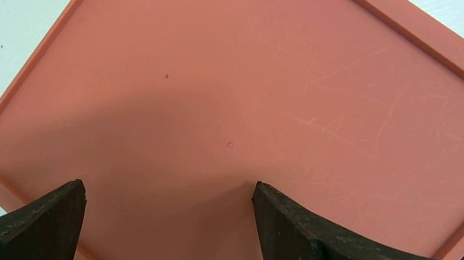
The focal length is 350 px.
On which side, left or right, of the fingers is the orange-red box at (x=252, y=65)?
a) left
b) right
b) right
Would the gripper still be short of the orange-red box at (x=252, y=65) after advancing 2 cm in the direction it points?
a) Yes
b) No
a) Yes
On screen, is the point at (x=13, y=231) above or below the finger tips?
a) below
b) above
a) below
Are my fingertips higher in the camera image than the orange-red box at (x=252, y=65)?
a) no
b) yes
a) no
